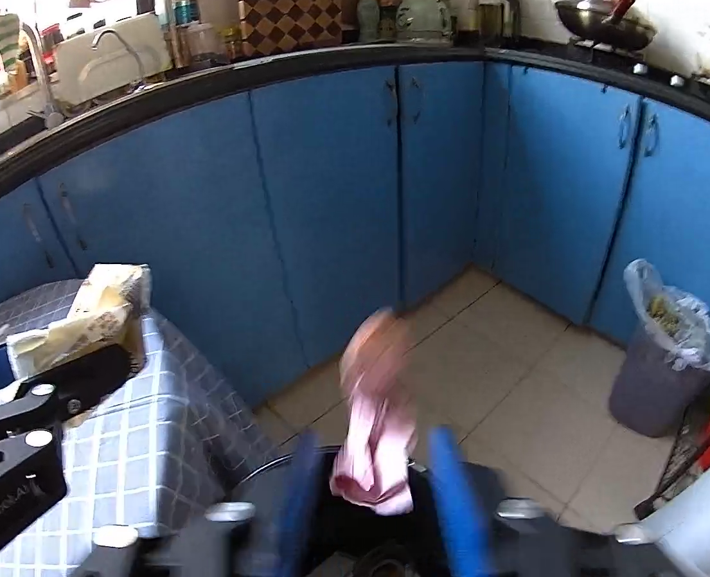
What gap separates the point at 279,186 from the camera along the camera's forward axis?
0.75m

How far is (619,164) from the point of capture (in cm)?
79.3

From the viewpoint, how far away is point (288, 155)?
731 mm

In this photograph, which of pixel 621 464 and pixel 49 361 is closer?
pixel 49 361

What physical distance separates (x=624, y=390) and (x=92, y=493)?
1079mm

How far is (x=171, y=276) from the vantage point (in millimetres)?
666

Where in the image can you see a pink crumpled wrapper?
[375,434]

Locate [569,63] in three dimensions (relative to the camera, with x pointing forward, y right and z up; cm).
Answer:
(77.2, 52.3, 59.0)

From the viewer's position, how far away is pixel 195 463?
26.1 cm

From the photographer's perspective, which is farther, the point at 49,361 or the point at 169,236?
the point at 169,236

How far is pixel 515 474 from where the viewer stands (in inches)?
30.53

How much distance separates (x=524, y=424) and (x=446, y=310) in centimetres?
46.8

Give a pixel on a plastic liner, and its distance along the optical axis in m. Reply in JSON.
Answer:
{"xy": [692, 337], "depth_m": 0.638}

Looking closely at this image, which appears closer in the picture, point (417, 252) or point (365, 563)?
point (365, 563)

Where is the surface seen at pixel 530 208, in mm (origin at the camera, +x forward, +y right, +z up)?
(1083, 517, 250)

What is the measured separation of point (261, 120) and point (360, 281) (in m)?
0.50

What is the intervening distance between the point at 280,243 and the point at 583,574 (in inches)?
31.26

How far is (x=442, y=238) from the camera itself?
1.19m

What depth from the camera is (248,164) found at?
680 millimetres
